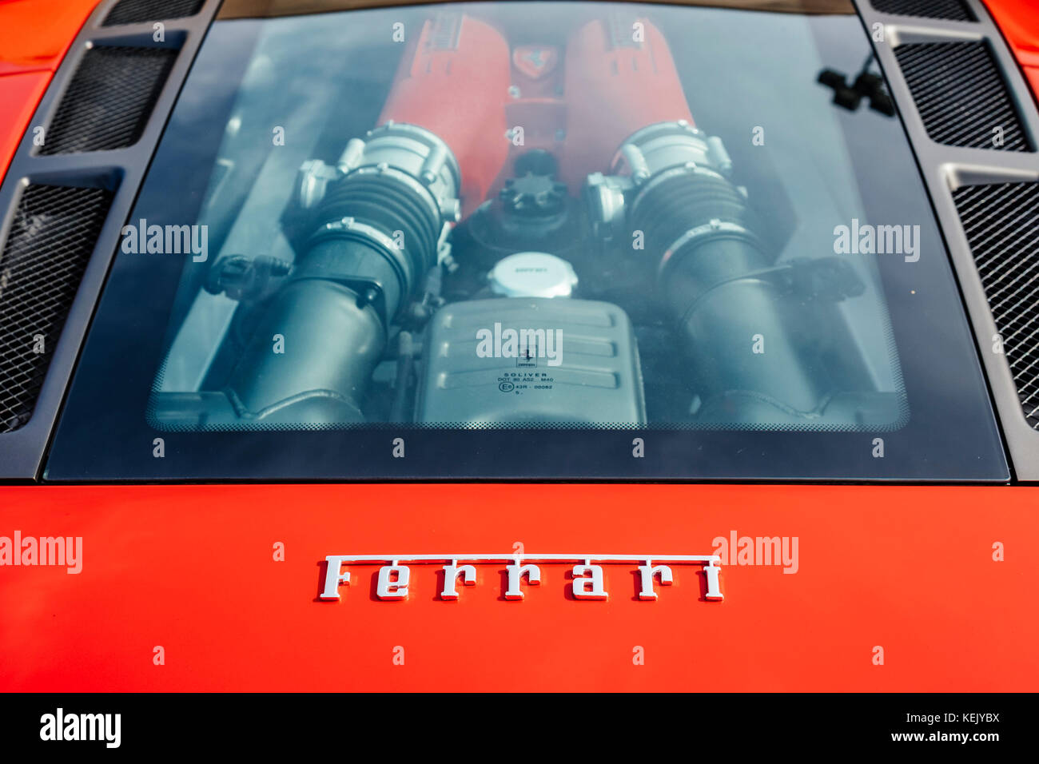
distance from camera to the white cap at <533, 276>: 1.4 m
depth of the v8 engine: 1.4 m
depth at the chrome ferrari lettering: 1.1 m
